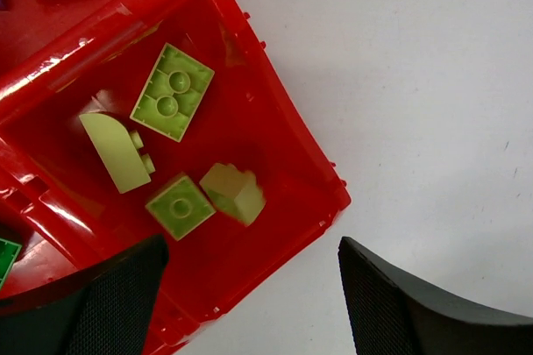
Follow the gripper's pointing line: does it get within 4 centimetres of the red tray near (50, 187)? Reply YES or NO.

NO

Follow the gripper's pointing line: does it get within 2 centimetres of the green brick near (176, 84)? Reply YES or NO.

NO

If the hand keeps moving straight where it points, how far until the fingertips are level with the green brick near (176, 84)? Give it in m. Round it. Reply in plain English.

Along where the gripper points, the separation between its tips and the green brick near (176, 84) is 0.10 metres.

